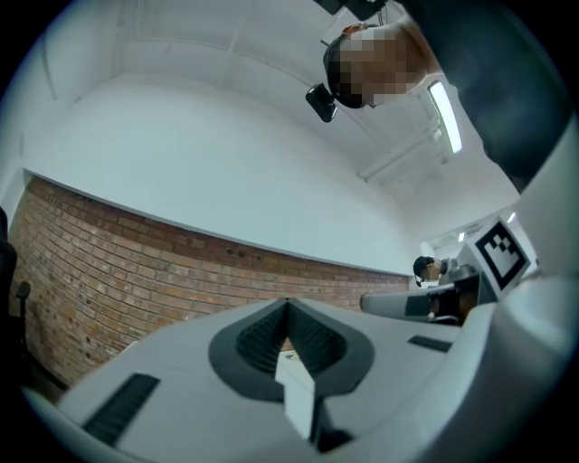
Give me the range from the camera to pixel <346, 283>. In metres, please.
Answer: approximately 1.21 m
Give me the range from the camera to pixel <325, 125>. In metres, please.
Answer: approximately 1.53 m
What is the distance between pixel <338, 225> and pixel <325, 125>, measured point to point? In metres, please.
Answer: approximately 1.43 m
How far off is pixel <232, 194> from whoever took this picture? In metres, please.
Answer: approximately 0.78 m
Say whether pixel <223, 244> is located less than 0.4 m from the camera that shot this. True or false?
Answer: false
